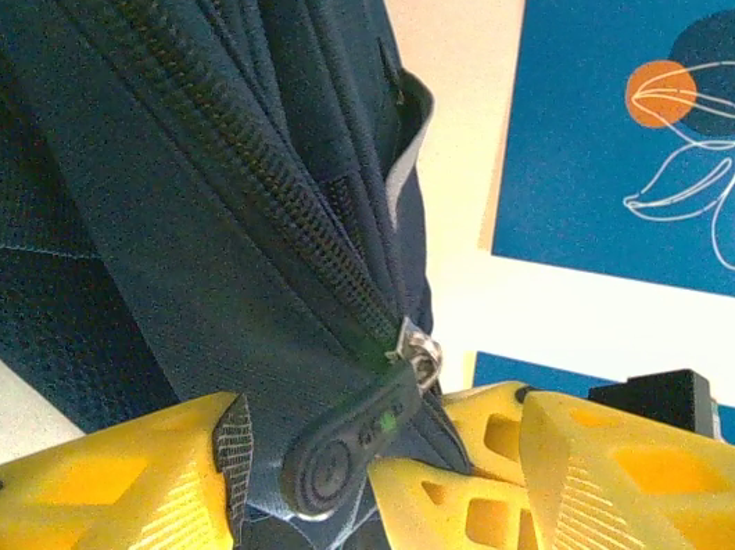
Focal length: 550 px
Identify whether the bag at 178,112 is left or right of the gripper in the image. left
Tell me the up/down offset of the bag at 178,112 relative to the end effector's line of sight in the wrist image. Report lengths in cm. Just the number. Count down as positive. -5.2
